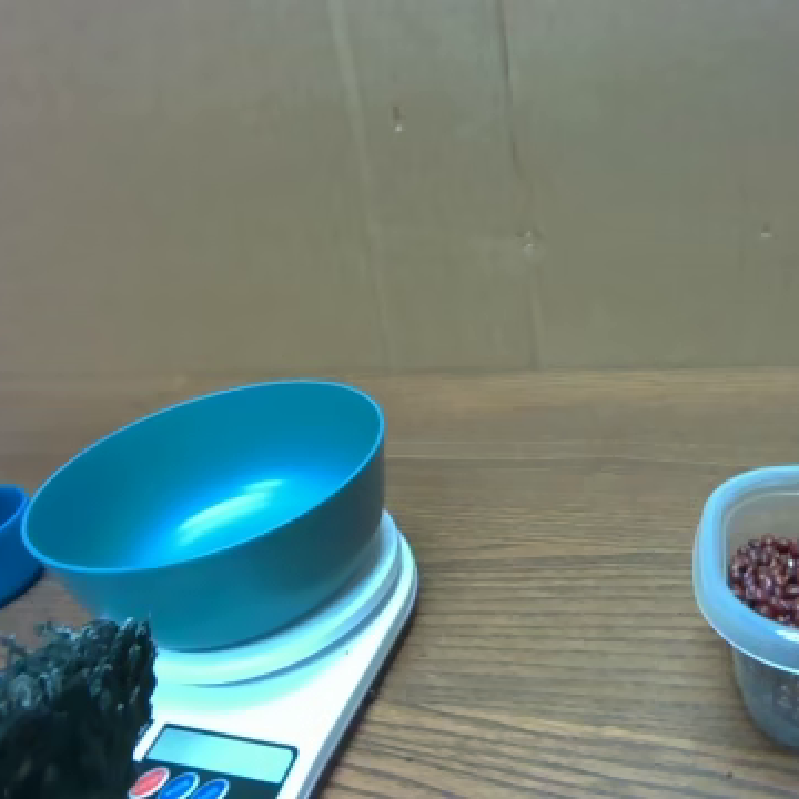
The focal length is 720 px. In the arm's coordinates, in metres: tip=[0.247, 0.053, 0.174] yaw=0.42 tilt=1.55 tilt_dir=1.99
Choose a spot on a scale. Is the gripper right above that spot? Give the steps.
Scale: at (258, 702)
Where the gripper would land: below the picture
Offset right in the picture: about -0.128 m
Offset up in the picture: about 0.149 m
Picture right, in the arm's axes = (cos(yaw), sin(yaw)) = (cos(0.42), sin(0.42)) = (0.913, 0.408)
Picture up, in the arm's axes = (-sin(yaw), cos(yaw)) = (-0.408, 0.913)
Move = offset right * picture right + offset up * picture up = -0.128 * (0.913, 0.408) + 0.149 * (-0.408, 0.913) = (-0.178, 0.084) m
Target = tip + move = (0.247, 0.053) + (-0.178, 0.084) = (0.069, 0.137) m
Length of the move = sqrt((-0.178)^2 + 0.084^2) = 0.197 m
Lined up (within 0.02 m)? 0.197 >= 0.02, so no
